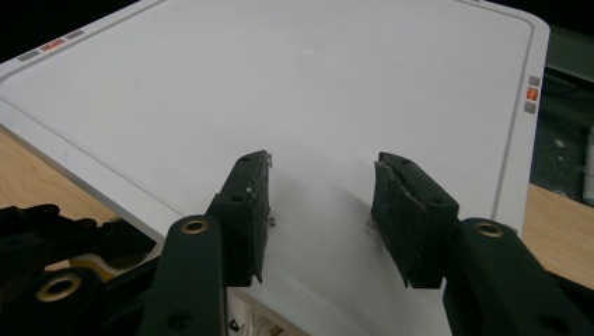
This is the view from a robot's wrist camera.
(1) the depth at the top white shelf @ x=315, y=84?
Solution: 0.16 m
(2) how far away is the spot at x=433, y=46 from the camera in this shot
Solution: 0.19 m
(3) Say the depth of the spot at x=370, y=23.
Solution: 0.20 m
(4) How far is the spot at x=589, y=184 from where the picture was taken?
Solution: 1.11 m
